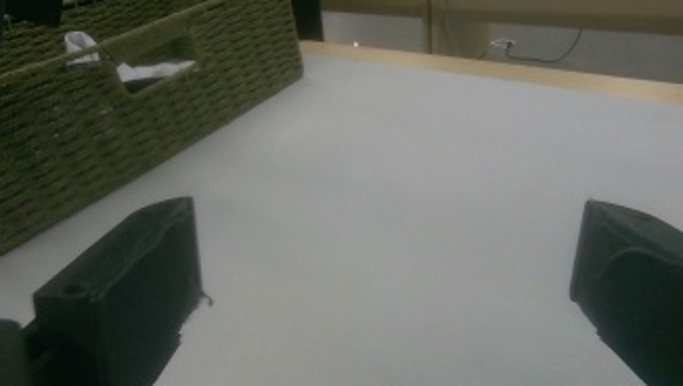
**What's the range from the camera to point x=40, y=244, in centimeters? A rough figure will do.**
About 35 centimeters from the camera.

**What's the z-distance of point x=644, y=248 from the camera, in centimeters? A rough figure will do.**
About 7 centimeters from the camera.

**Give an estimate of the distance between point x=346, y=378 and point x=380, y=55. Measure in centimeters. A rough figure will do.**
About 52 centimeters apart.

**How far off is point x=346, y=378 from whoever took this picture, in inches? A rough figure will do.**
Close to 9 inches.

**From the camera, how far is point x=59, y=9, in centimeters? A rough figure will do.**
It's roughly 28 centimeters from the lens.

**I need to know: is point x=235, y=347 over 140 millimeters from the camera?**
Yes.

